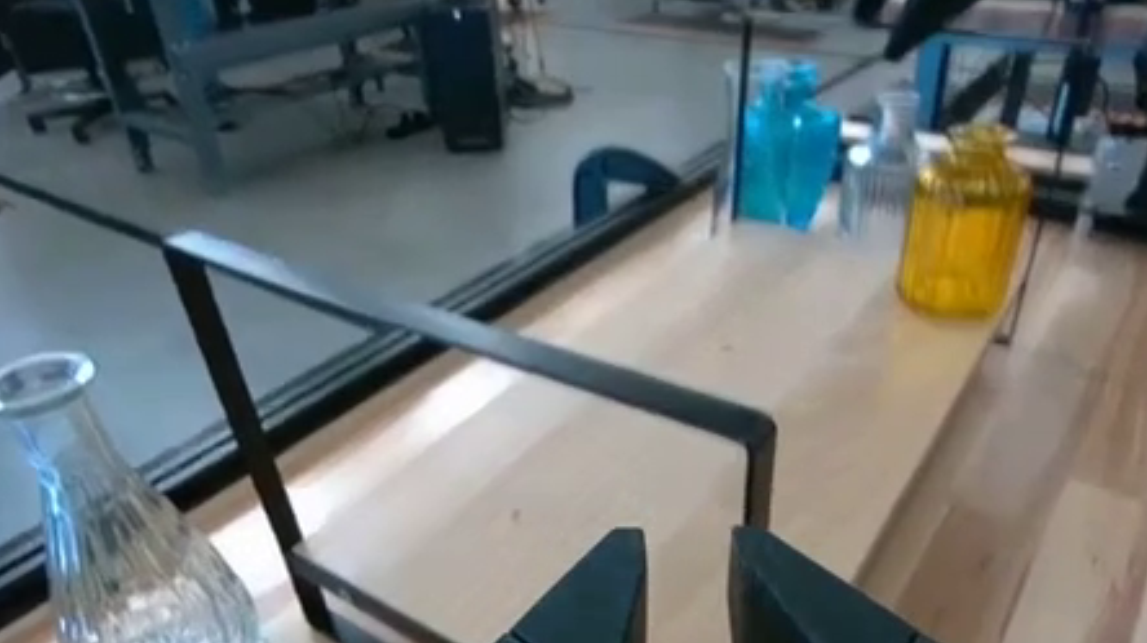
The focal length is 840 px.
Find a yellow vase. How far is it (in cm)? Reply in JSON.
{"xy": [972, 187], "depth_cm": 42.8}
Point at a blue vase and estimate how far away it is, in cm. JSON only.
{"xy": [812, 135], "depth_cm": 63.6}
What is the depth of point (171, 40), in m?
3.166
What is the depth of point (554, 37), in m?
5.519
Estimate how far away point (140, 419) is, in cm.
205.5
